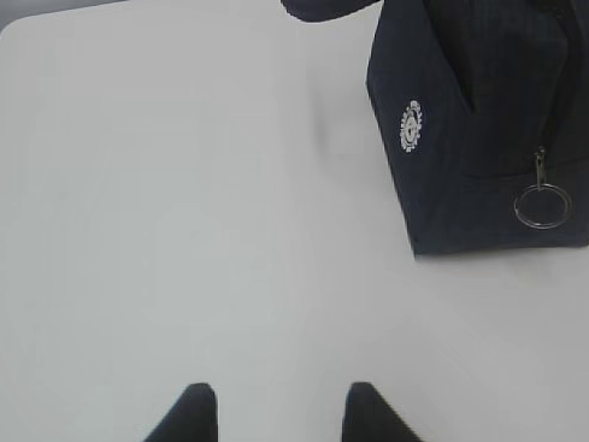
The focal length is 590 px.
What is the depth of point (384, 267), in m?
0.360
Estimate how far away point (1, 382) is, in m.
0.331
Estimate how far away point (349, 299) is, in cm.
34.8
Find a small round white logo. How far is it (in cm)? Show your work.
Location: (413, 117)
Endpoints: (408, 152), (414, 100)
Size in pixels = sqrt((414 - 408)^2 + (152 - 100)^2) = 52 px
Physical size: about 3.0 cm
Distance = focal length * physical size / size in pixels = 590 * 3.0 / 52 = 34.0 cm
